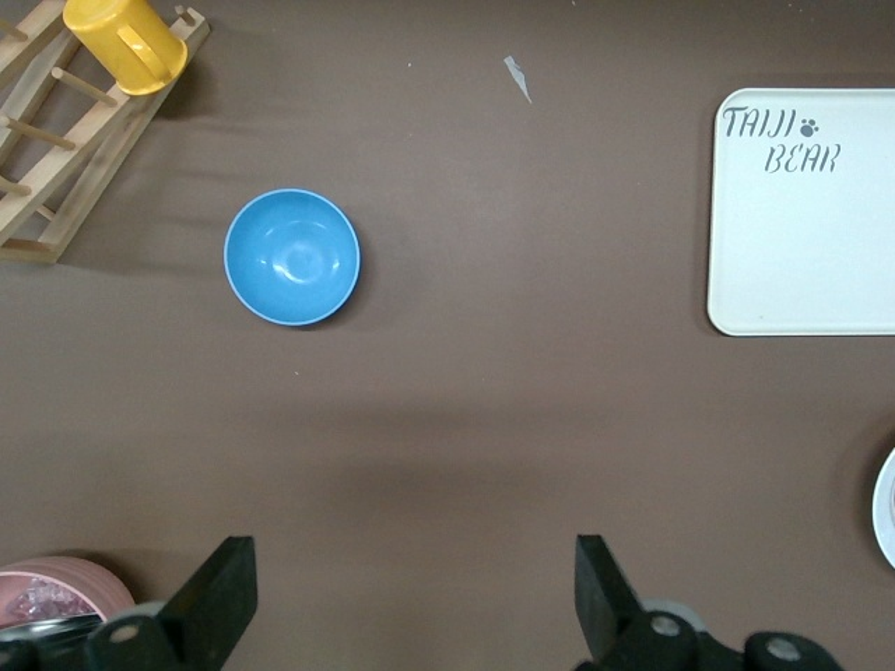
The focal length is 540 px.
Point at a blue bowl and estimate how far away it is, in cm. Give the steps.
Pixel: (290, 248)
Edges: (224, 257), (360, 257)
Apparent size = 360 - 224 = 136 px
Physical size ≈ 13.4 cm
Depth = focal length * physical size / apparent size = 540 * 13.4 / 136 = 53.2 cm
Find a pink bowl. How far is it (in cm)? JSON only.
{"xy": [81, 576], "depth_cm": 55.2}
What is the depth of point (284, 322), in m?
0.544
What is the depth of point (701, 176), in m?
0.586
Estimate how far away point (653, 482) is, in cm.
61.9
